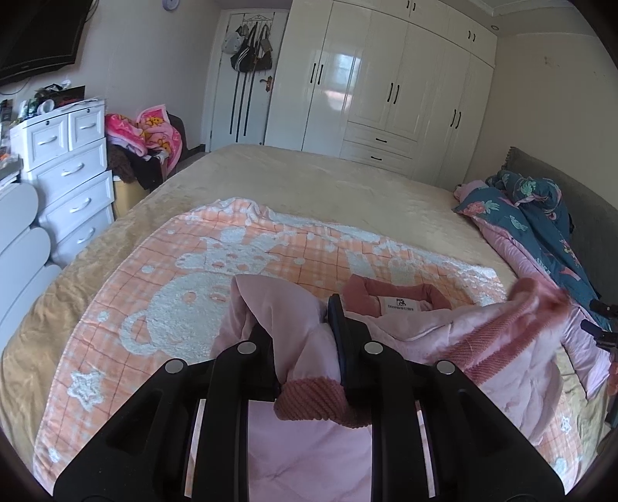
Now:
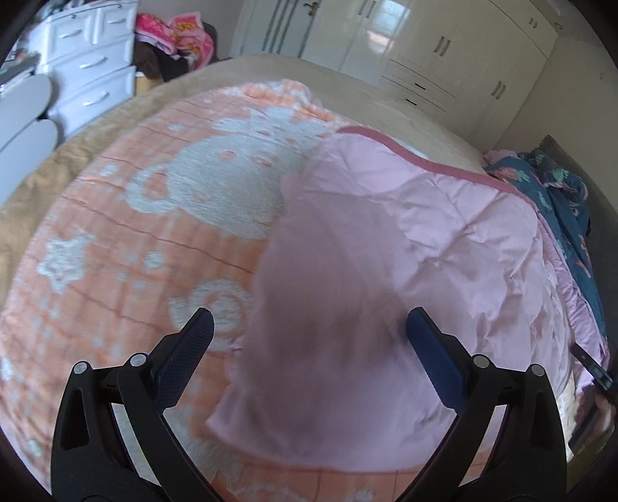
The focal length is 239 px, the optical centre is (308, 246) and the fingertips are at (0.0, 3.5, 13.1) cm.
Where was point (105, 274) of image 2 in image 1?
[118, 400]
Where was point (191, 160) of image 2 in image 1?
[162, 306]
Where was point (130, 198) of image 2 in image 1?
[124, 342]
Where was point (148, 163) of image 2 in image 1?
[131, 310]
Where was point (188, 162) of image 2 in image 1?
[160, 307]
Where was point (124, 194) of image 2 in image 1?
[119, 339]
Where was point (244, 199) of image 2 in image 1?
[206, 337]
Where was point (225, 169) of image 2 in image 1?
[189, 312]
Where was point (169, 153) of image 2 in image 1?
[145, 299]
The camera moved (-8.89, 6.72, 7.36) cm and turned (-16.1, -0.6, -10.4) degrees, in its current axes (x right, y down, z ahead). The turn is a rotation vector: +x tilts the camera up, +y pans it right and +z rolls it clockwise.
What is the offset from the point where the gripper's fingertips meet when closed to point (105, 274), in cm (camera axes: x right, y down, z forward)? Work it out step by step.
Same point in image 1: (118, 400)
Lens distortion: too large to triangulate
Depth ≈ 14.6 cm
Right of the camera ≈ -17.2 cm
Down from the camera ≈ 2.4 cm
From the fingertips = (right, down, depth) − fingertips = (-17.2, 2.4, 14.6) − (0.0, 3.5, 13.1) = (-17.2, -1.1, 1.5) cm
If I closed now, would that point be between the fingertips? no
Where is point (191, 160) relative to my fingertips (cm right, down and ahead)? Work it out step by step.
Same point in image 1: (162, 306)
Lens distortion: too large to triangulate
Depth ≈ 25.9 cm
Right of the camera ≈ -14.6 cm
Down from the camera ≈ -10.7 cm
From the fingertips = (right, down, depth) − fingertips = (-14.6, -10.7, 25.9) − (0.0, 3.5, 13.1) = (-14.6, -14.2, 12.8) cm
If I closed now, would that point be between the fingertips? no
